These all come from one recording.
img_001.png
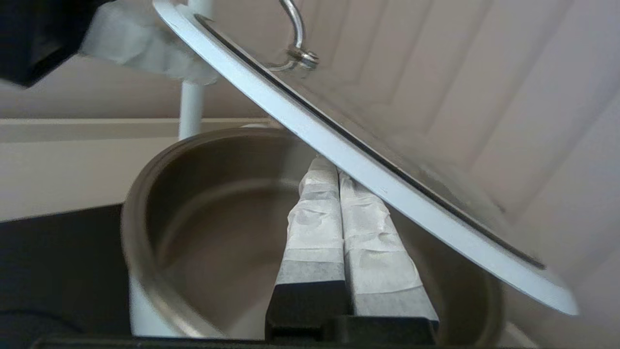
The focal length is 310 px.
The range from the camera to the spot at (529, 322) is 349 millimetres.
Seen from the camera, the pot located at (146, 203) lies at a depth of 237 millimetres.
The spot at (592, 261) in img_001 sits 303 millimetres from the camera.
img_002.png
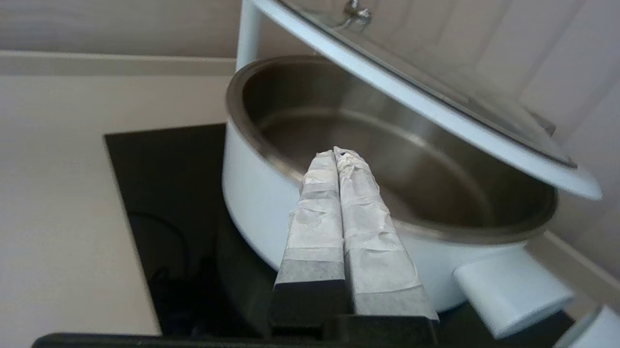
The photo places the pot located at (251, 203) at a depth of 252 millimetres.
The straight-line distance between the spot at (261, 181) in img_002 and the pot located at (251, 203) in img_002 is 28 millimetres.
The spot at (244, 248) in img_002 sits 275 millimetres from the camera.
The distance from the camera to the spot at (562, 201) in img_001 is 321 millimetres.
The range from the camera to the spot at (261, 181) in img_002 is 233 millimetres.
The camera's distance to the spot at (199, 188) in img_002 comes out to 326 millimetres.
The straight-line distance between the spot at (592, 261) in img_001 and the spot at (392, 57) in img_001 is 355 millimetres.
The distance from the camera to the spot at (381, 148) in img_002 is 446 millimetres.
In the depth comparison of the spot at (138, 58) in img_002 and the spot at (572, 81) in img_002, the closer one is the spot at (572, 81) in img_002.
